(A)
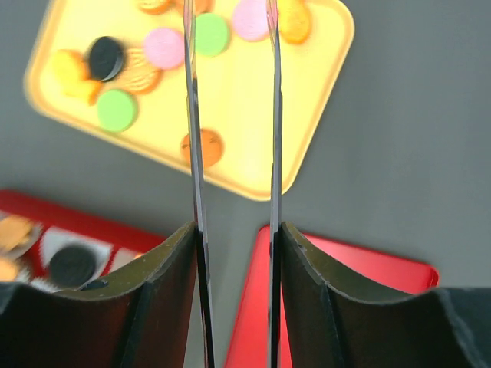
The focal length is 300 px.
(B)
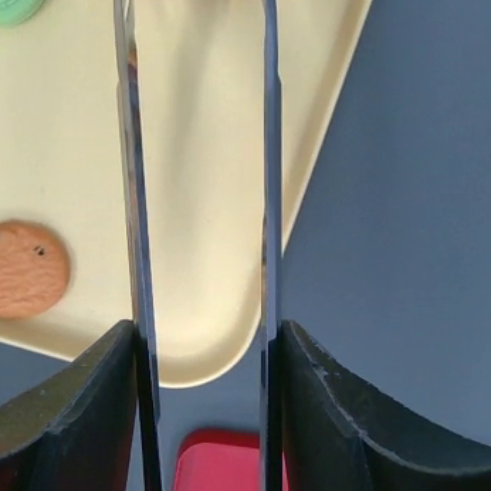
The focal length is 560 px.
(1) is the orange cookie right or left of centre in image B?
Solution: Left
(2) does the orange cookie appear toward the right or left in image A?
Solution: Left
